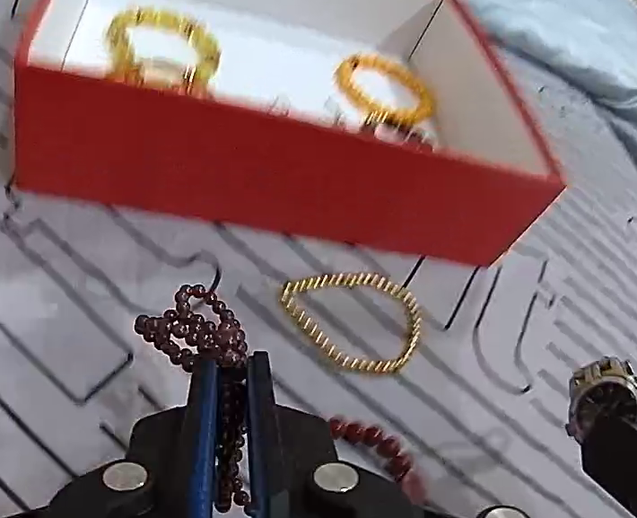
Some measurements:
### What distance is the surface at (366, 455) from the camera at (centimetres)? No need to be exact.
19 centimetres

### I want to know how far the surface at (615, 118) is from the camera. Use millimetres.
555 millimetres

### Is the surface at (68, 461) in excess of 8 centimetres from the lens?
yep

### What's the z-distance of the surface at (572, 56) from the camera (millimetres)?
491 millimetres

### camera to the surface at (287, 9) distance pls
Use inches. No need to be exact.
13 inches

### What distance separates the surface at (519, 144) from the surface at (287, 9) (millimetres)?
172 millimetres

